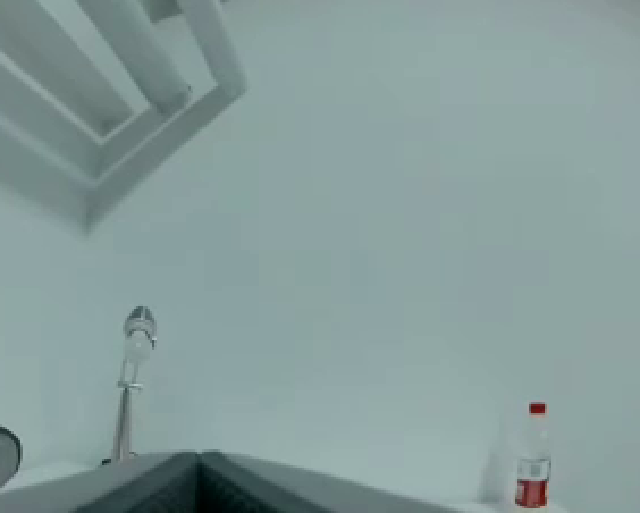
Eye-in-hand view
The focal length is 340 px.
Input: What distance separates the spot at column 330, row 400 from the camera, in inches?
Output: 29.6 in.
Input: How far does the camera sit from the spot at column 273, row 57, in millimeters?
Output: 1053 mm.
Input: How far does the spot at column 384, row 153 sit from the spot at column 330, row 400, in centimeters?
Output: 62.8 cm.
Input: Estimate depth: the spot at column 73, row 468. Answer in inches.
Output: 23.9 in.
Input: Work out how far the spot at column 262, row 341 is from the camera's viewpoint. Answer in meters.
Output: 0.793 m.
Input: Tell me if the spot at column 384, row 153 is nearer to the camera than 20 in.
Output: No.
